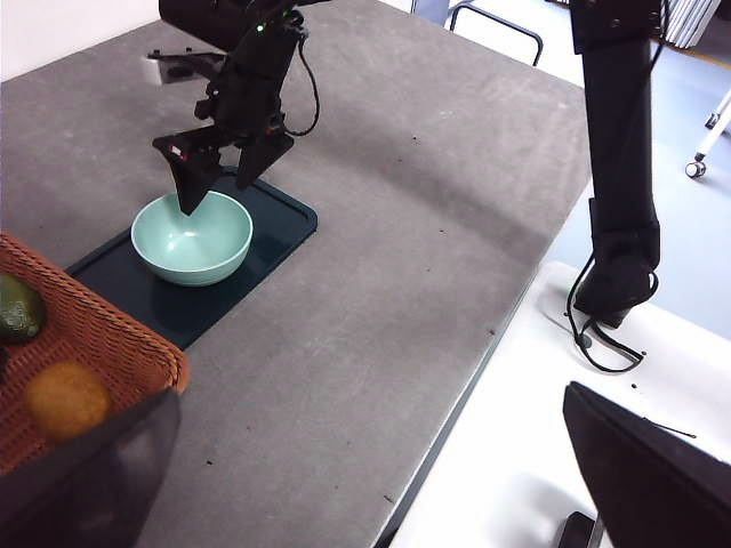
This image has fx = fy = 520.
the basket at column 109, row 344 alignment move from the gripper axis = Left by 24cm, down by 15cm.
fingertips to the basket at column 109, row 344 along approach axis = 32cm.
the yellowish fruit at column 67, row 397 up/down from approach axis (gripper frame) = Down by 17cm.
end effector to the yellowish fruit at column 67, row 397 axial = 25cm.
